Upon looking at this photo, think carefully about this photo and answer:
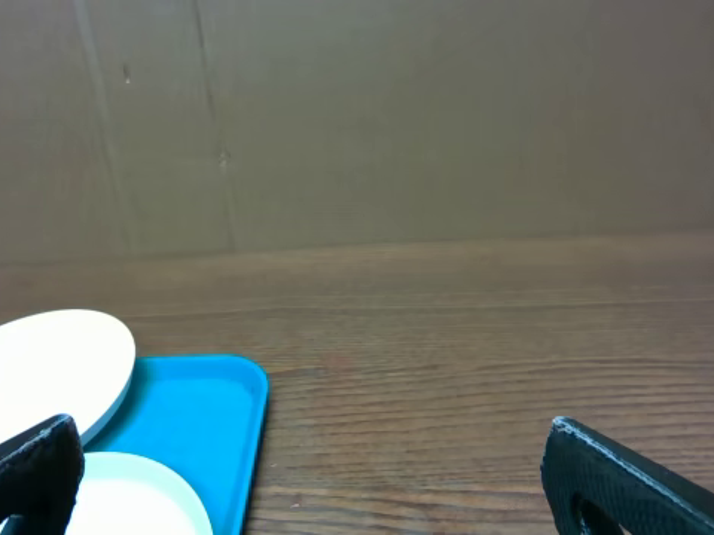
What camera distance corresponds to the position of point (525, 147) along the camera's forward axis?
1.920ft

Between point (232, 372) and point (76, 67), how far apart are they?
0.418 m

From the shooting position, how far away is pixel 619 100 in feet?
1.847

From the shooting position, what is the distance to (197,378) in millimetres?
393

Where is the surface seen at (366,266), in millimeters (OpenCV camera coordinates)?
(10, -1, 572)

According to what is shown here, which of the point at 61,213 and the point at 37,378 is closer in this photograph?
the point at 37,378

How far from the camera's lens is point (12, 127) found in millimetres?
559

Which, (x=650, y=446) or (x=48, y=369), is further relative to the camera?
(x=48, y=369)

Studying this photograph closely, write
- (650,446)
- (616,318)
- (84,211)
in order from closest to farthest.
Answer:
(650,446)
(616,318)
(84,211)

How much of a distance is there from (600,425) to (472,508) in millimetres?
117

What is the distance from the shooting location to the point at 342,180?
0.598m

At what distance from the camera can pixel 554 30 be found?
529 millimetres

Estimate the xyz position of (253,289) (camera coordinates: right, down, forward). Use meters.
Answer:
(-0.117, 0.024, 0.534)

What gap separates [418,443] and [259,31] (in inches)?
17.72

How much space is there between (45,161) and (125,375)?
38.8 cm

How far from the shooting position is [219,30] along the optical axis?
52.1 cm

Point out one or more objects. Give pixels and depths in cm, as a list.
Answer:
- white plate (2, 394): 37.0 cm
- brown cardboard wall (433, 134): 57.6 cm

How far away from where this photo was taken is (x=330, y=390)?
38.0 centimetres
